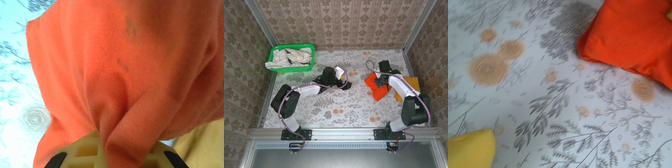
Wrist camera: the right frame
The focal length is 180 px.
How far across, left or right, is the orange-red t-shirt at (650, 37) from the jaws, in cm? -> 9.3 cm right.
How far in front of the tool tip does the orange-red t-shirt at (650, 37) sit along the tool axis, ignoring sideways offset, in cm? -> Approx. 17.9 cm.
